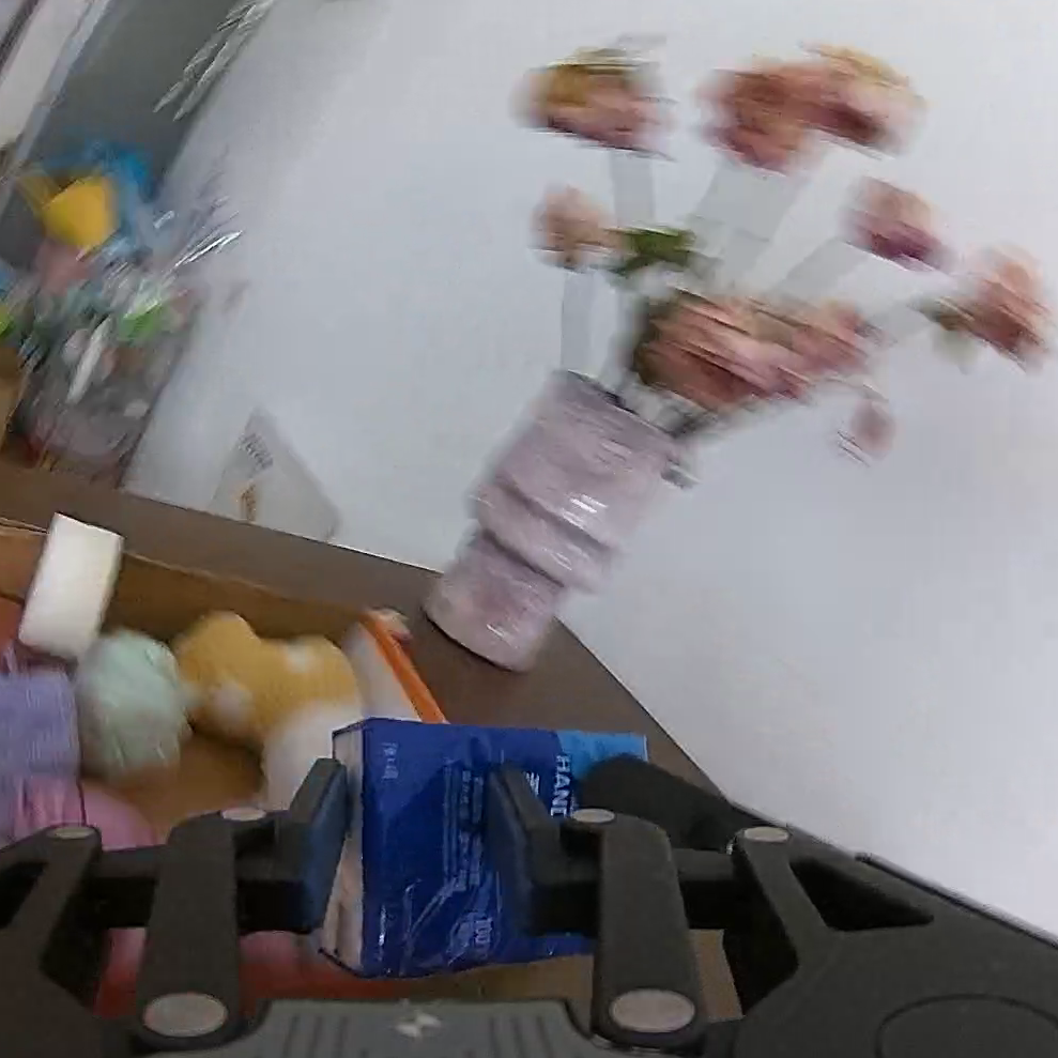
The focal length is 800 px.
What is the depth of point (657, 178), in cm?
89.9
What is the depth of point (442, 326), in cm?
118.3
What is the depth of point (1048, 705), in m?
0.49
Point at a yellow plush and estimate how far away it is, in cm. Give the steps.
Position in the image: (280, 701)
Edges: (216, 735), (323, 637)
Apparent size = sqrt((323 - 216)**2 + (735 - 637)**2) = 145 px
Real size ~ 7.6 cm
Depth = focal length * real size / apparent size = 800 * 7.6 / 145 = 41.9 cm
